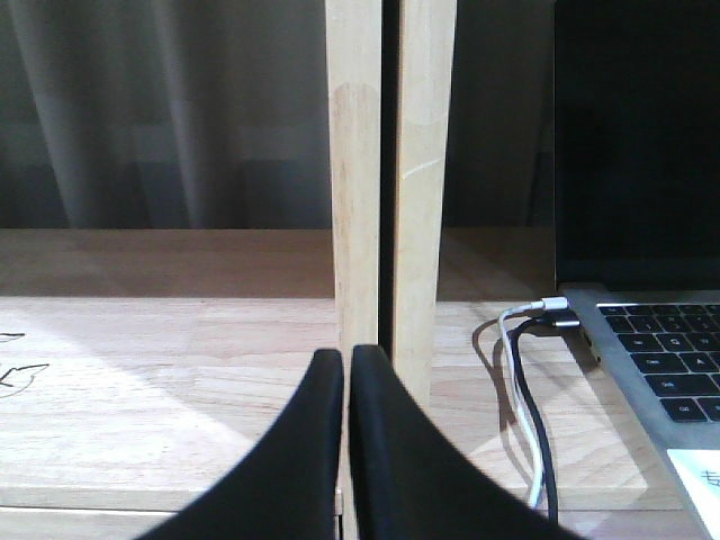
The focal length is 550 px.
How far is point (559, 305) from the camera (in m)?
0.398
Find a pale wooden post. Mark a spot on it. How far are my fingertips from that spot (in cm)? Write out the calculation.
Where the fingertips would meet: pixel (349, 386), depth: about 12.0 cm
Pale wooden post: pixel (425, 19), depth: about 18.1 cm
Ahead = object depth - fingertip depth = 18.1 - 12.0 = 6.1 cm
Right of the fingertips: about 2.5 cm
Down from the fingertips: about -10.4 cm
Distance = sqrt(ahead^2 + right^2 + down^2) = sqrt(6.1^2 + 2.5^2 + (-10.4)^2) = 12.3 cm
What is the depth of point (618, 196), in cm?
41.7
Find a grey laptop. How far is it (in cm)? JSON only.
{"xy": [636, 61], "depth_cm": 40.3}
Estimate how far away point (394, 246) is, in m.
0.222
